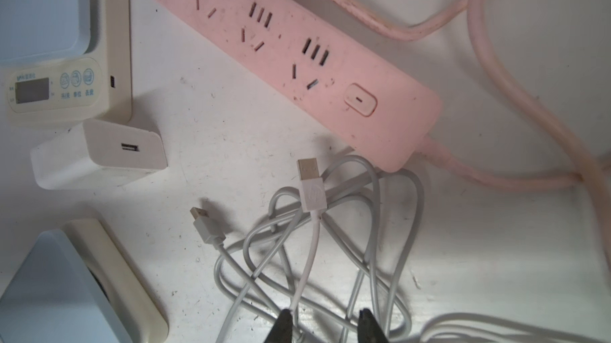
Question: gap between jaw tips and the white charger block seen at (106, 154)? In cm, please.
Answer: 17.5 cm

